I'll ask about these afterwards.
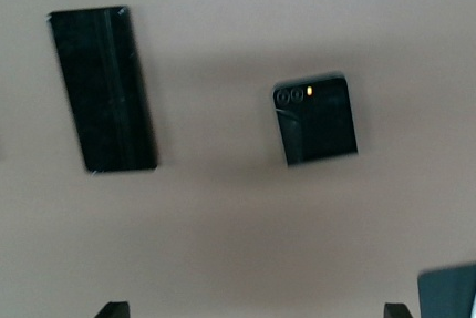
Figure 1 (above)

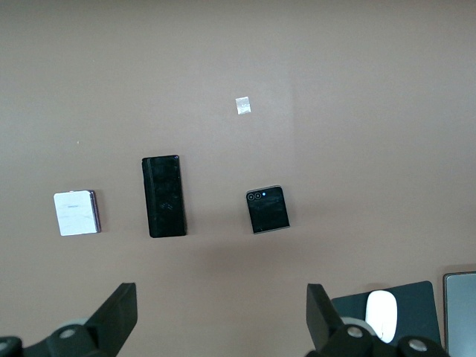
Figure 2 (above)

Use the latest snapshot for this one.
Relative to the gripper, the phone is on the left.
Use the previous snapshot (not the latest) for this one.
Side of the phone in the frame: right.
